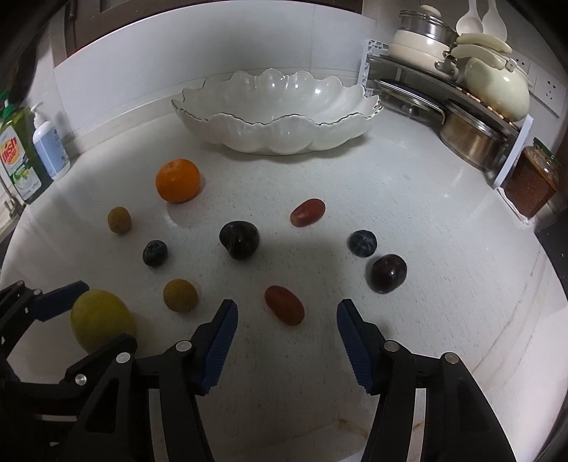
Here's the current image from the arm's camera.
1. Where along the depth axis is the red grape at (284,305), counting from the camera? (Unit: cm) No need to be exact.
about 13 cm
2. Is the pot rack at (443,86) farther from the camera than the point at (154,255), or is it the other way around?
the pot rack at (443,86)
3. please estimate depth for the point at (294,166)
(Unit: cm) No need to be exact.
about 23 cm
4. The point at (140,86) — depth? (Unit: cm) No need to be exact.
about 29 cm
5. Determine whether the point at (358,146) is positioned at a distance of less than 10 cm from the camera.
no
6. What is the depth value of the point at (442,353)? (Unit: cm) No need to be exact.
about 12 cm
